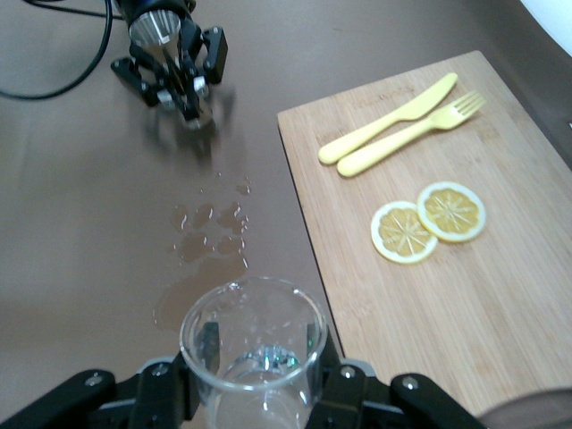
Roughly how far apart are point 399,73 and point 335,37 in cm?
10.8

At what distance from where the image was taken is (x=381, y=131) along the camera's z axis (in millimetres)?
354

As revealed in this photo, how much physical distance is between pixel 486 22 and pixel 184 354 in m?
0.494

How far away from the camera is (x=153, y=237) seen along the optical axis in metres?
0.378

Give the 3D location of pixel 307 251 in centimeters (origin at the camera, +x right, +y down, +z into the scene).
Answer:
(1.9, 3.5, 33.7)

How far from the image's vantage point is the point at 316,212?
0.333 meters

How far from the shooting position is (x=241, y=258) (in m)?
0.347

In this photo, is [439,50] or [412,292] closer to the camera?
[412,292]

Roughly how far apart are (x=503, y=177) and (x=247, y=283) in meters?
0.248

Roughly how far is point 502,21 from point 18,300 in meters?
0.645

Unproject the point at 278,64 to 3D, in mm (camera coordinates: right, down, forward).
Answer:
(-13, -200, 455)

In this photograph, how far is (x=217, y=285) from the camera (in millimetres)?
339

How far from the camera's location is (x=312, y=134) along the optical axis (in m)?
0.373

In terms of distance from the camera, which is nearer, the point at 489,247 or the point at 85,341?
the point at 489,247

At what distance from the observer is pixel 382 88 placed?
38.2cm

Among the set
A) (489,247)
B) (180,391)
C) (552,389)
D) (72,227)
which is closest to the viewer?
(180,391)

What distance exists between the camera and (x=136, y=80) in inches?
13.74
